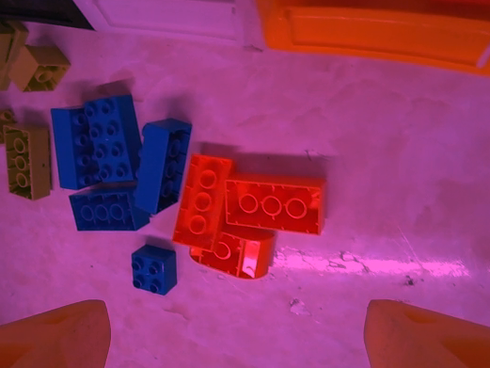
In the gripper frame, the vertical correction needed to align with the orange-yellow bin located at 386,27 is 6.1 centimetres up.
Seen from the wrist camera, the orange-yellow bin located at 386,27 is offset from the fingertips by 6.9 centimetres to the right.
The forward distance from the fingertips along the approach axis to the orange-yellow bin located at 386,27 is 11.2 centimetres.
